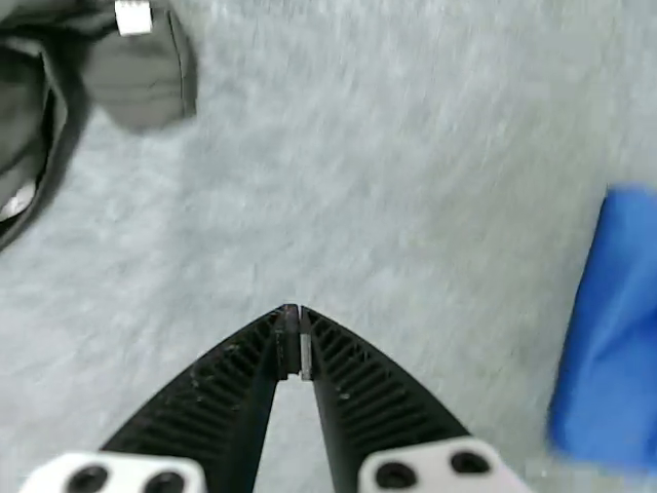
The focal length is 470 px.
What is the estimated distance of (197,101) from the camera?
0.23 meters

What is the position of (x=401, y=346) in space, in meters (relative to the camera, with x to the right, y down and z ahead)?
(0.044, 0.054, 0.242)

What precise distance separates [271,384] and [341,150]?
0.14m

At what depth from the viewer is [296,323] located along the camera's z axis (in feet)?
0.41

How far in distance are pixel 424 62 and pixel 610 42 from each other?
9.2 cm

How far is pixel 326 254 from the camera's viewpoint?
236 mm

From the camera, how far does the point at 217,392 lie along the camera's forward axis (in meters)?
0.10

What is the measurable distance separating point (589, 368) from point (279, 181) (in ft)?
0.61

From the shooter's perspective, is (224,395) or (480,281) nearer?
(224,395)

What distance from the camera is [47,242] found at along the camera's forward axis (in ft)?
0.76

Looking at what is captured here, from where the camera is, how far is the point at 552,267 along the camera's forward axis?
9.40 inches

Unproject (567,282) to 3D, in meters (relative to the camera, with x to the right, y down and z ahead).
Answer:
(0.128, 0.021, 0.240)

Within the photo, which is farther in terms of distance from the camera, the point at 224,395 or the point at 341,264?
the point at 341,264

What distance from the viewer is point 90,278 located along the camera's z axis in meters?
0.23

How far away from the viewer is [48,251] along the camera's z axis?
0.23 m

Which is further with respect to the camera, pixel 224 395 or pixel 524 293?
pixel 524 293

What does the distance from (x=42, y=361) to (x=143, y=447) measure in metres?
0.19
